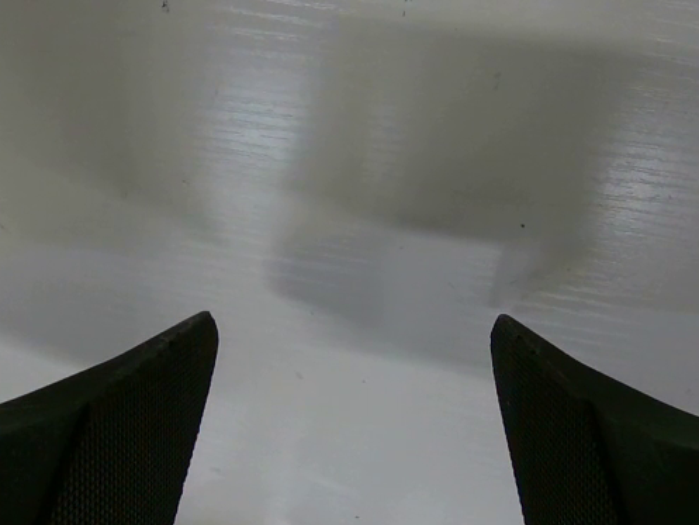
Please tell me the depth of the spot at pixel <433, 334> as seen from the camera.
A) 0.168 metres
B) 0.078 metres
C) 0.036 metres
A
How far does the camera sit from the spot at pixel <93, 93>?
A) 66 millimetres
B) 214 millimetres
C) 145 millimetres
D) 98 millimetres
C
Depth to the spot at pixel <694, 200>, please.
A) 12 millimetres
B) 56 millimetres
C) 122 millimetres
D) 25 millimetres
C
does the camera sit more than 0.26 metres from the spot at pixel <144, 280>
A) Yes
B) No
B
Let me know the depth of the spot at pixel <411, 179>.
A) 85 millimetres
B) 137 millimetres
B
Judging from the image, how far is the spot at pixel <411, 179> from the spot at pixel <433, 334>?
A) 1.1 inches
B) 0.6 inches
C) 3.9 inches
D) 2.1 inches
D
